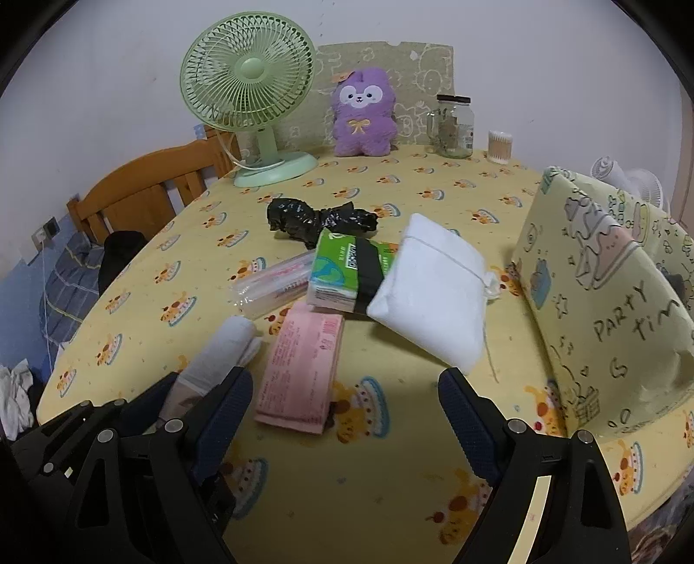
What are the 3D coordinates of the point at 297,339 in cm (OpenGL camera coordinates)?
(-2.9, -2.5, -16.1)

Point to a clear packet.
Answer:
[269, 286]

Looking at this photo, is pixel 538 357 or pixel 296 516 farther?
pixel 538 357

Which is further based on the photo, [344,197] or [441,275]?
[344,197]

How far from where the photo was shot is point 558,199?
4.58 inches

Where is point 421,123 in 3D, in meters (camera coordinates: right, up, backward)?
(0.188, 0.428, -0.532)

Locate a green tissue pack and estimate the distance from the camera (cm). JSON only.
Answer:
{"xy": [343, 268], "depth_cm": 16.3}

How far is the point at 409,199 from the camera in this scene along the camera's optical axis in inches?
12.65

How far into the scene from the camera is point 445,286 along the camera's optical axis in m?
0.14

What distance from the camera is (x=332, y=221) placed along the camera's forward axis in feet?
0.78

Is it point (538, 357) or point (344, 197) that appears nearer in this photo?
point (538, 357)

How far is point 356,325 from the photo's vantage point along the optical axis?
0.18 meters

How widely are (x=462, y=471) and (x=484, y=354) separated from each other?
2.98 inches

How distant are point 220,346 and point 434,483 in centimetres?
14.4

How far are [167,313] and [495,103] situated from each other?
77.4cm

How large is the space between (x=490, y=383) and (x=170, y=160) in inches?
34.92

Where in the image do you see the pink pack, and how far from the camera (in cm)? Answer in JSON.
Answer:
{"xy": [304, 369], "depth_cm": 14.6}

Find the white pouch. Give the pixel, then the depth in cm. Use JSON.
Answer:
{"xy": [433, 286], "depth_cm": 13.7}

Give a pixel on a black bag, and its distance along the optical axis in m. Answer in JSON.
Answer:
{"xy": [317, 221], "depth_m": 0.241}

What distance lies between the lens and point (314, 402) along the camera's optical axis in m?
0.13

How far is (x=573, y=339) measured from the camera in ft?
0.34

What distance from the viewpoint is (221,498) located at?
6.6 centimetres
